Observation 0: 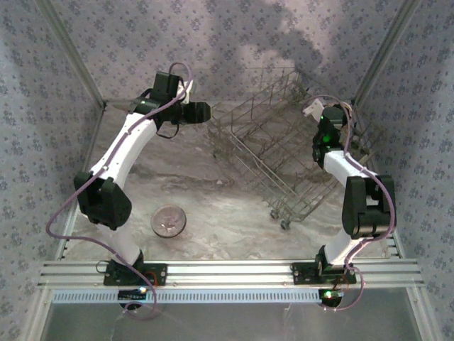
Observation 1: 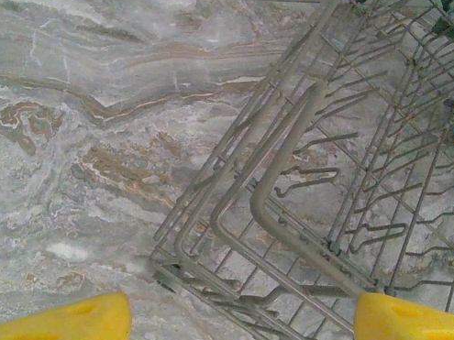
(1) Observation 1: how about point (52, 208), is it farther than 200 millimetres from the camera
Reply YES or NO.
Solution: YES
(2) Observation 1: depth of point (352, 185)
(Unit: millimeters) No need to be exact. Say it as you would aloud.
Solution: four hundred forty millimetres
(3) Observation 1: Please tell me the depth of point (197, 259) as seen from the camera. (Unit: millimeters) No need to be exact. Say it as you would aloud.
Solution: three hundred fifty-one millimetres
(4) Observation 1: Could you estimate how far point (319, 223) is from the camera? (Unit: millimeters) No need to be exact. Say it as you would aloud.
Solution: four hundred fourteen millimetres
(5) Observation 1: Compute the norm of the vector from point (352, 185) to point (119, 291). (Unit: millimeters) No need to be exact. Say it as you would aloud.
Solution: two hundred ninety-three millimetres
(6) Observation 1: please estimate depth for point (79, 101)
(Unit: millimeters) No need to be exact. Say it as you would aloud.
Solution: three hundred forty-six millimetres
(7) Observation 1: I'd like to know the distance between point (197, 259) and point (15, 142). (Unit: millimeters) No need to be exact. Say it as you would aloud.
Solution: one hundred ninety-four millimetres
